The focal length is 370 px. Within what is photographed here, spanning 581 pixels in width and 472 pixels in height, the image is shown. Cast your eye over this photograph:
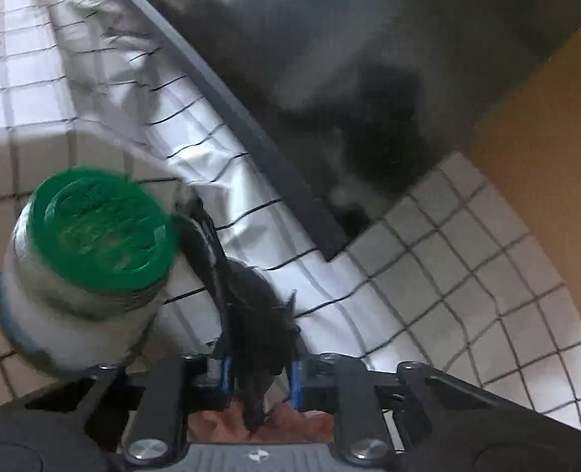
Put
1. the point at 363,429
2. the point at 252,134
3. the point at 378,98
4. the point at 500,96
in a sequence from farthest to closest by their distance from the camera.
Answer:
the point at 252,134, the point at 378,98, the point at 500,96, the point at 363,429

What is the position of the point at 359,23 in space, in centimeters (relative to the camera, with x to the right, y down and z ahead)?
(4.1, -11.9, 18.5)

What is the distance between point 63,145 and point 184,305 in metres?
0.128

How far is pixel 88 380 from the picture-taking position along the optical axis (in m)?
0.072

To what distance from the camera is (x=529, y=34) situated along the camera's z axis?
0.140 m

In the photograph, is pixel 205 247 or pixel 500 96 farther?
pixel 500 96

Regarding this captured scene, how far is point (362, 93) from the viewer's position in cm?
19.0

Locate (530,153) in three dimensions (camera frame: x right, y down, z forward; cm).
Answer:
(19.5, -6.8, 25.6)

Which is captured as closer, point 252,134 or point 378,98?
point 378,98

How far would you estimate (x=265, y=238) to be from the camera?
0.287m

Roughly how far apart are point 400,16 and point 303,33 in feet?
0.198

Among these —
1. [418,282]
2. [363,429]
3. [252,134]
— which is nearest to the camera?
[363,429]

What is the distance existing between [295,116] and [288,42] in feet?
0.161

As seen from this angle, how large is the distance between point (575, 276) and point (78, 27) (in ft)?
1.676

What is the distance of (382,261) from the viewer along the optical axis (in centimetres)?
28.9

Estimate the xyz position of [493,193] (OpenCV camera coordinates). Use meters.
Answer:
(0.149, -0.032, 0.246)

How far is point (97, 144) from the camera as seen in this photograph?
21.3 centimetres

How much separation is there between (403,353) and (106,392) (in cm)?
23.1

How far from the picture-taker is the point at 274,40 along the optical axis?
21.5 centimetres

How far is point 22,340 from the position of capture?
124mm

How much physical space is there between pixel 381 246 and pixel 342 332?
0.075 metres

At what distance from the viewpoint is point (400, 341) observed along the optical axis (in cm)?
26.1

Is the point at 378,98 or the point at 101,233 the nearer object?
the point at 101,233
